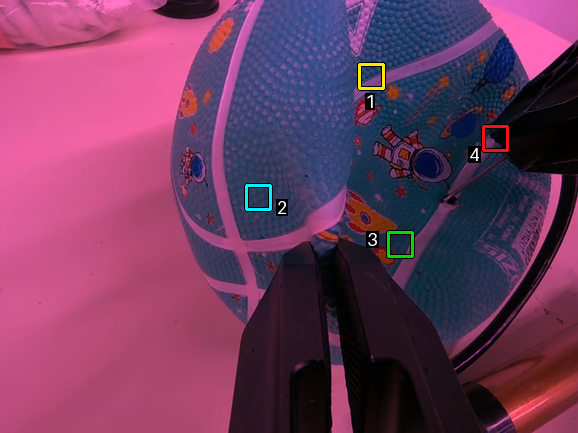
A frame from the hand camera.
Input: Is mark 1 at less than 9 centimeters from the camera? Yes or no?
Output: No.
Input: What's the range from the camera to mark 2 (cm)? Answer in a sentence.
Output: The distance between the camera and mark 2 comes out to 10.0 centimeters.
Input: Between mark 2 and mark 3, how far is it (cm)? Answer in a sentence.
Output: The distance separating mark 3 and mark 2 is roughly 8.3 centimeters.
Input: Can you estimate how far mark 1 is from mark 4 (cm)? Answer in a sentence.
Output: The distance from mark 4 to mark 1 is 5.5 centimeters.
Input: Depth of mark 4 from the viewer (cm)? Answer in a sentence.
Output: Mark 4 appears at a camera distance of 12.9 centimeters.
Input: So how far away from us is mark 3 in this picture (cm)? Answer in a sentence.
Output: Looking through the camera, mark 3 is about 15.7 centimeters away.
